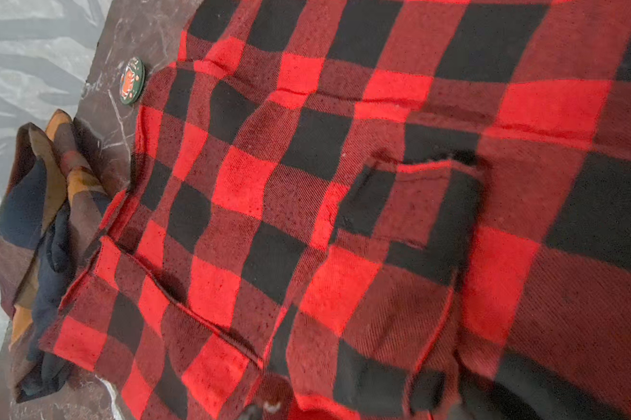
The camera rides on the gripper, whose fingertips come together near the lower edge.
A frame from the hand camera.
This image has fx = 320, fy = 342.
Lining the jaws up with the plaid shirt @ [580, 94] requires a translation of 94 mm to the right and 76 mm up.
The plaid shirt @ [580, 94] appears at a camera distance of 130 mm.
